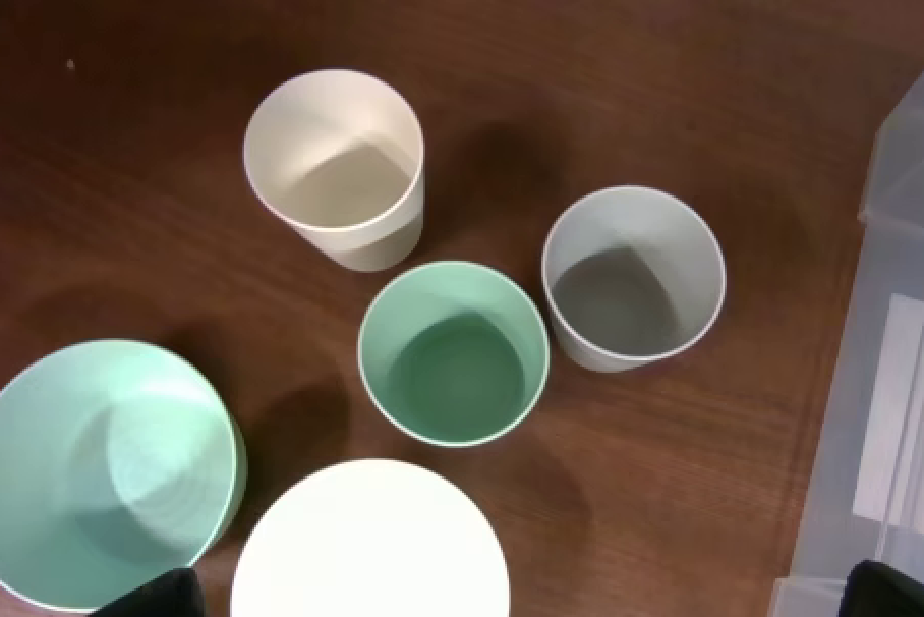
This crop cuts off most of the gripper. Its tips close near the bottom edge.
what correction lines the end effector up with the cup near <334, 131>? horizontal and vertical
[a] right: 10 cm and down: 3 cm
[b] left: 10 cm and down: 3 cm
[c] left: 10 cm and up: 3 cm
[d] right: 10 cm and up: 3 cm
[c]
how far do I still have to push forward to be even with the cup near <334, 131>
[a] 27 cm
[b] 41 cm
[a]
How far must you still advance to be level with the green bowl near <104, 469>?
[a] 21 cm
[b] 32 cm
[a]
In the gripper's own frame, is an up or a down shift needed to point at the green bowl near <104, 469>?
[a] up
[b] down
[b]
